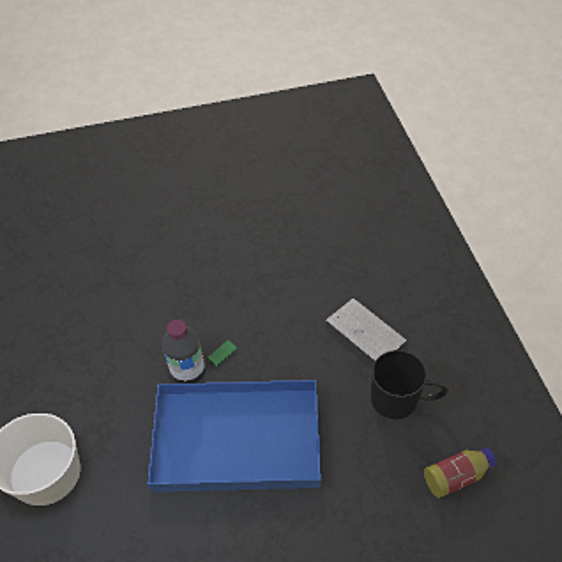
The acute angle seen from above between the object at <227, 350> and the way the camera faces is 46°.
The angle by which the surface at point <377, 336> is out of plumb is 90°.
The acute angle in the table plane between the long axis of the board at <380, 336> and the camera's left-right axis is 47°.
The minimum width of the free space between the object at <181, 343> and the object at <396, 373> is 28.4 centimetres.
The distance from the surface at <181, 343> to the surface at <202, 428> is 14.6 centimetres.
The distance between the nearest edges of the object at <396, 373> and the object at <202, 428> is 9.0 centimetres.
